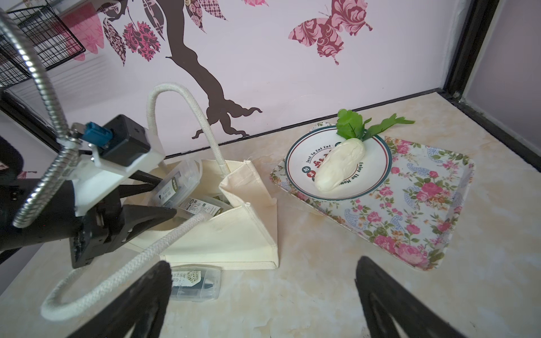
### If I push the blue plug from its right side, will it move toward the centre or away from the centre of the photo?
away from the centre

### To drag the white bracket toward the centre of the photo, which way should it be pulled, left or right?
right

